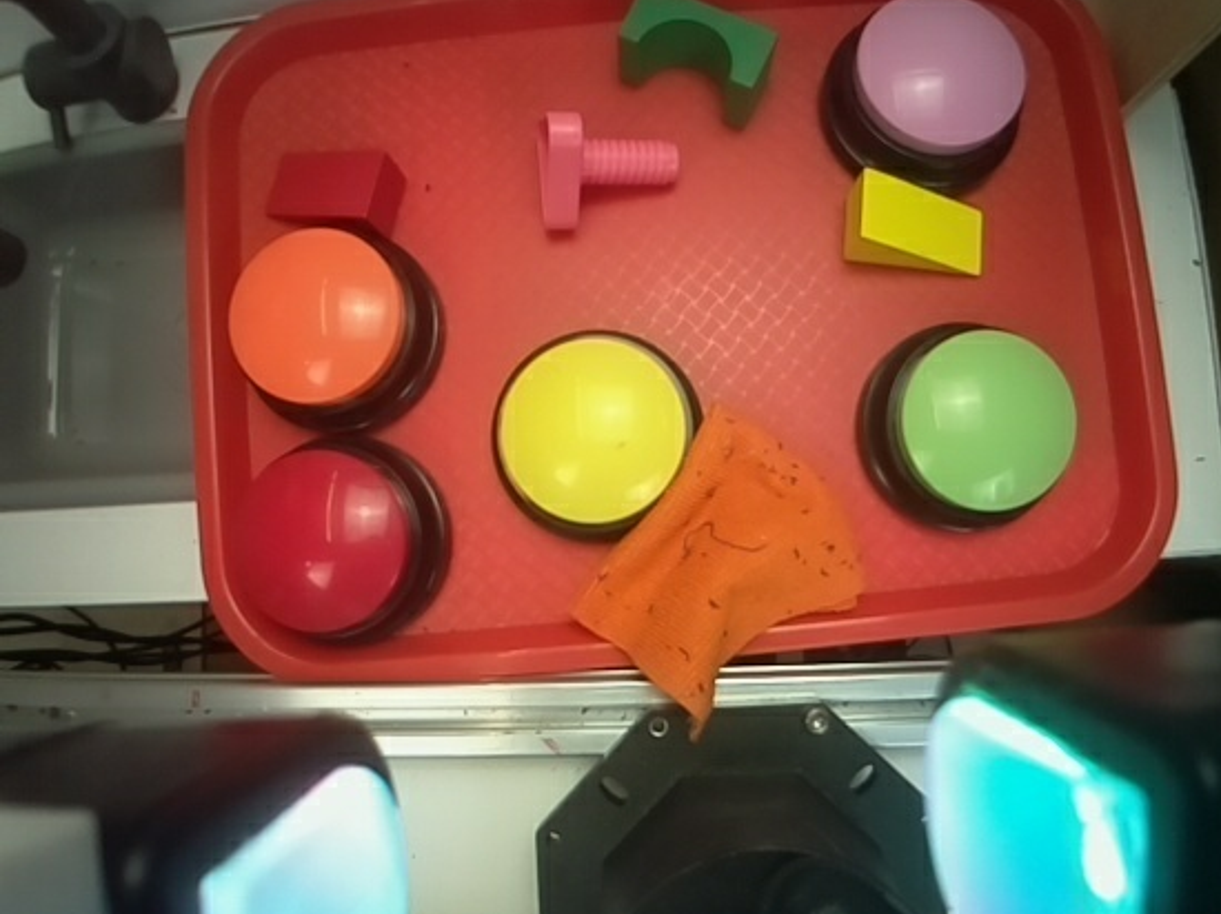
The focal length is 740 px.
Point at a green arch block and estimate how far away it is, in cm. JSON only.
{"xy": [698, 47], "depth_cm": 30.0}
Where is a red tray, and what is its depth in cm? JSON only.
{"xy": [489, 606], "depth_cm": 29.5}
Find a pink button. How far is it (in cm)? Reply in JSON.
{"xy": [933, 76], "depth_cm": 28.1}
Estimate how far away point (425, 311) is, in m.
0.290
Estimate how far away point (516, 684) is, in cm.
28.9
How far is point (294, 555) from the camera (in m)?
0.259
